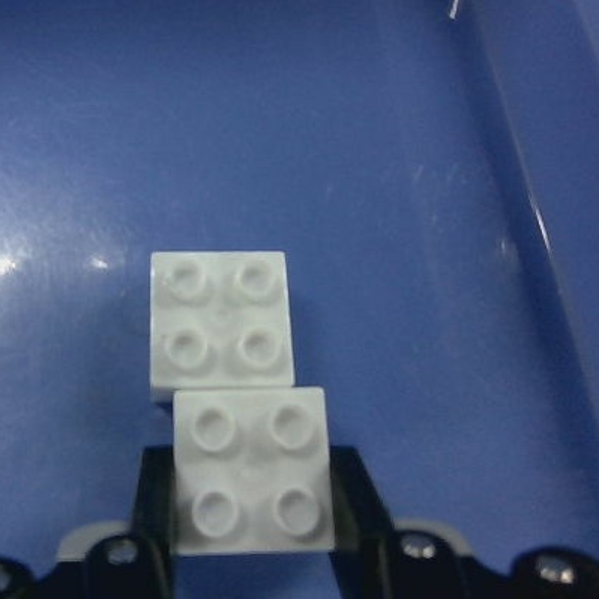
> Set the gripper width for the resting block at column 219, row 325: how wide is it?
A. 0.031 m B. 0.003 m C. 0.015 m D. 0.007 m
A
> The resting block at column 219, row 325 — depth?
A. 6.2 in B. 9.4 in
A
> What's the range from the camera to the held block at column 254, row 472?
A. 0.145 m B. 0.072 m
A
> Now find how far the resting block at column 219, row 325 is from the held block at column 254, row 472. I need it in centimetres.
3.2 cm.
